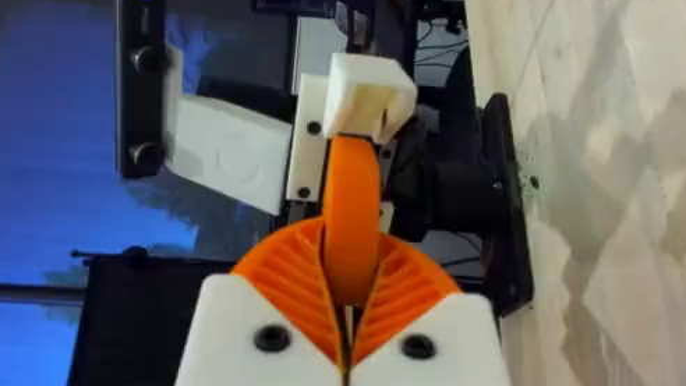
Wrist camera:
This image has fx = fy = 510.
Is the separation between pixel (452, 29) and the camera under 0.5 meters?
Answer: no
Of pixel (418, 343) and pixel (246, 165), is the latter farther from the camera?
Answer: yes
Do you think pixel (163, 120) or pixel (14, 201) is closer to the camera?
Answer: pixel (163, 120)
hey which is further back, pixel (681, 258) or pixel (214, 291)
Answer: pixel (681, 258)
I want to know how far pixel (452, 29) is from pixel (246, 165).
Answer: 0.747 meters
